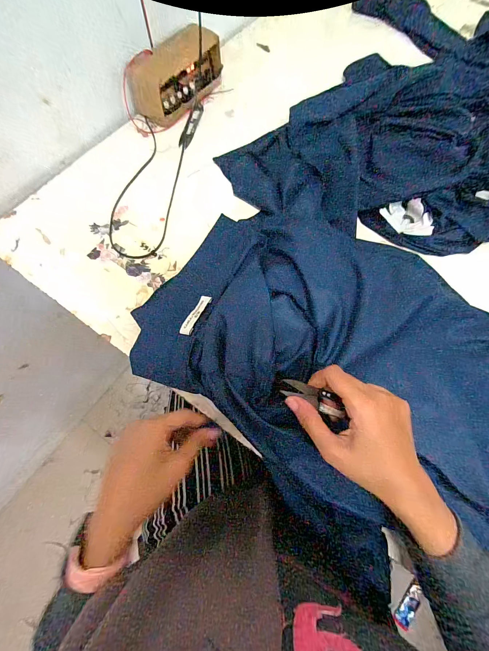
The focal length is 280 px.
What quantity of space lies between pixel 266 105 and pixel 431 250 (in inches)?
17.10

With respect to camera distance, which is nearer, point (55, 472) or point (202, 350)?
point (202, 350)

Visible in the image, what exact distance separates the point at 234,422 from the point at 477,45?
896mm

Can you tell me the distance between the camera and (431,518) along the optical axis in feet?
0.80

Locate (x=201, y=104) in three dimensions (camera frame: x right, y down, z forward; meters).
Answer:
(-0.086, -0.441, 0.567)

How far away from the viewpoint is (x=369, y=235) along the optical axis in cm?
48.0

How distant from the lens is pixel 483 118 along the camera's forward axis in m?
0.50

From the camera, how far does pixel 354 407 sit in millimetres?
248

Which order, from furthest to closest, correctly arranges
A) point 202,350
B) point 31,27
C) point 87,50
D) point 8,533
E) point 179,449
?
point 8,533 > point 87,50 > point 31,27 > point 202,350 > point 179,449

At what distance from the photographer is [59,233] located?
466 mm

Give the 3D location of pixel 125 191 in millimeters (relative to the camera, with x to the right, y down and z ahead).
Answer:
(-209, -236, 501)

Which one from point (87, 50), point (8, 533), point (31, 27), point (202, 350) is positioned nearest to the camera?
point (202, 350)

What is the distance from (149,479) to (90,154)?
1.851 feet

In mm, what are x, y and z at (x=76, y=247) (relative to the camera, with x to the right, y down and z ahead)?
(-271, -127, 461)

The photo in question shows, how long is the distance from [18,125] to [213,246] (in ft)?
1.17

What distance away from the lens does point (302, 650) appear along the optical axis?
183mm

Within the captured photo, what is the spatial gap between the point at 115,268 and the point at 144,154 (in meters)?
0.24

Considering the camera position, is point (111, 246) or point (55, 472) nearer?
point (111, 246)

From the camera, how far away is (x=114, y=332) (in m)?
0.41

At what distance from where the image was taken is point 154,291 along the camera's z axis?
43.6 cm

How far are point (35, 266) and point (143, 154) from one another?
0.908 ft

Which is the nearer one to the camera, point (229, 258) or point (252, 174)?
point (229, 258)

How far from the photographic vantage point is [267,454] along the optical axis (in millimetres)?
318
